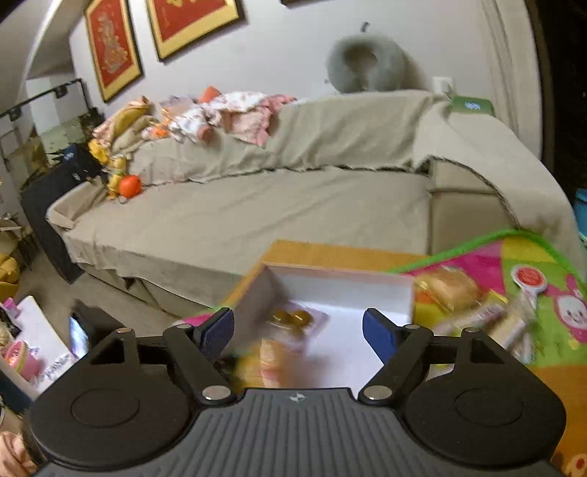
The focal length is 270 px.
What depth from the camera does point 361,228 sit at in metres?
0.665

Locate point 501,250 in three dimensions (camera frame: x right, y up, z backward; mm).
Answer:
(330, -3, -353)

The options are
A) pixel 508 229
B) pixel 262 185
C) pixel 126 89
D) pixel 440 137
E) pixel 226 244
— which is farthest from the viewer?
pixel 126 89

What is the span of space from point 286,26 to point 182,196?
0.968 m

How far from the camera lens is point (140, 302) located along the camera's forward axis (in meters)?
1.341

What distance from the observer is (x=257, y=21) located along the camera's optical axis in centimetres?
101.1

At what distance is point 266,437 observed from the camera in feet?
0.142

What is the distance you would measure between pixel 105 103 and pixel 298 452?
279.7cm

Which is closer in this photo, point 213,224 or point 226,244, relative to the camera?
point 226,244

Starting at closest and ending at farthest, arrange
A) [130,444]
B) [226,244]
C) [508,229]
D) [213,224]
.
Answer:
[130,444] → [508,229] → [226,244] → [213,224]

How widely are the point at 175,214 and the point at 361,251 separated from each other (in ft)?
2.730

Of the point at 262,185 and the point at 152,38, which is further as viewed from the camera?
the point at 152,38

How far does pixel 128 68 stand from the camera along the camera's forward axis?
4.722 ft

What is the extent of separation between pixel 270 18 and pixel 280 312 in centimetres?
136.2

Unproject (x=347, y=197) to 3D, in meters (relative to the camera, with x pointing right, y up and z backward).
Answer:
(0.154, 0.156, -0.813)

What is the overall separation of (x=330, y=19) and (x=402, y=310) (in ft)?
4.073

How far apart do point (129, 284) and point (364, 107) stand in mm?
1227

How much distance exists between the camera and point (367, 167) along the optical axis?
0.997 meters

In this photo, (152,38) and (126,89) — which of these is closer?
(152,38)

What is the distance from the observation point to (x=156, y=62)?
136.0 centimetres

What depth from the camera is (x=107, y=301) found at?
1.424 metres

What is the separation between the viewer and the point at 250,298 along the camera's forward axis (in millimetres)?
346

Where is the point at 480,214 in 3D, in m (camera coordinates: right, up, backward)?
(0.279, 0.053, -0.347)
